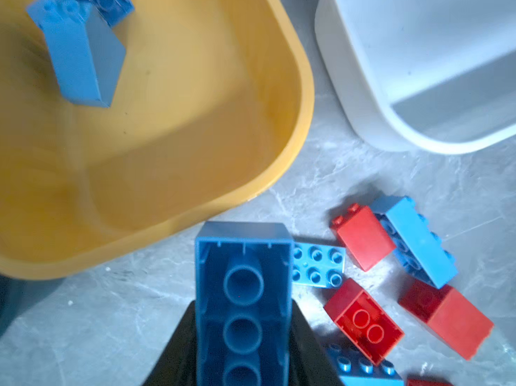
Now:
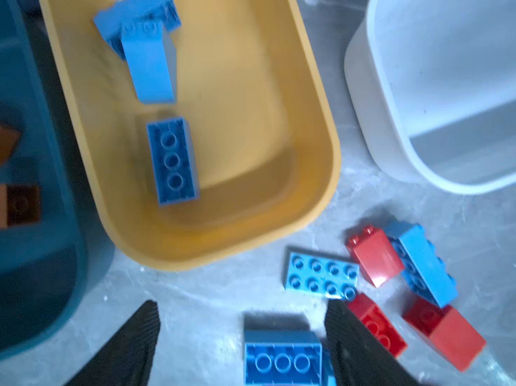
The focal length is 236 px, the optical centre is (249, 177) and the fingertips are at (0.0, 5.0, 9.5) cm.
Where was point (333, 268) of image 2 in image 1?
[315, 253]
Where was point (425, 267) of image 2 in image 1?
[418, 245]
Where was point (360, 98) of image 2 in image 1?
[332, 59]
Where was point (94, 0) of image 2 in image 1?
out of view
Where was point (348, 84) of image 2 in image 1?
[320, 47]
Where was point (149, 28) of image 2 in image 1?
[71, 8]
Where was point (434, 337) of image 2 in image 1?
[433, 323]
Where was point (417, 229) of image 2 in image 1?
[405, 201]
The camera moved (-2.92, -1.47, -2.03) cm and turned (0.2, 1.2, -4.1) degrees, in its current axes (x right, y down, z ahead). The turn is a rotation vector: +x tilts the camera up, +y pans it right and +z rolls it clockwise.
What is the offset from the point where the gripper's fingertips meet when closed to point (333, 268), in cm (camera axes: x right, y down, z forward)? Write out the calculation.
Match in image 1: (315, 253)
Lens distortion: small
With the camera's turn undone = (315, 253) rotated by (-0.2, -1.2, 4.1) degrees = (304, 258)
Parallax in x = 304 - 333 = -29 px
Pixels from centre = 304 - 249 = 55 px
Depth = (focal length * move right - pixels from centre * move ahead) / parallax = (236 * (-2.92) - 55 * (-2.03)) / (-29) = (-689.12 - (-111.65)) / (-29) = -577.47 / (-29) = 19.9 cm
Right of the camera ~ 7.1 cm
Down from the camera ~ 7.2 cm
Offset = (right, down, depth) - fingertips = (7.1, 7.2, 19.9) - (0.0, 5.0, 9.5) = (7.1, 2.2, 10.4) cm
Is that point where the fingertips would close? no
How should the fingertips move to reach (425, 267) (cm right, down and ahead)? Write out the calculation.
Match in image 1: (418, 245)
Lens distortion: small
With the camera's turn undone = (418, 245) rotated by (-0.2, -1.2, 4.1) degrees = (406, 256)
Parallax in x = 406 - 425 = -19 px
Pixels from centre = 406 - 249 = 157 px
Depth = (focal length * move right - pixels from centre * move ahead) / parallax = (236 * (-2.92) - 157 * (-2.03)) / (-19) = (-689.12 - (-318.71)) / (-19) = -370.41 / (-19) = 19.5 cm
Right of the camera ~ 14.7 cm
Down from the camera ~ 7.0 cm
Offset = (right, down, depth) - fingertips = (14.7, 7.0, 19.5) - (0.0, 5.0, 9.5) = (14.7, 2.0, 10.0) cm
Is that point where the fingertips would close? no
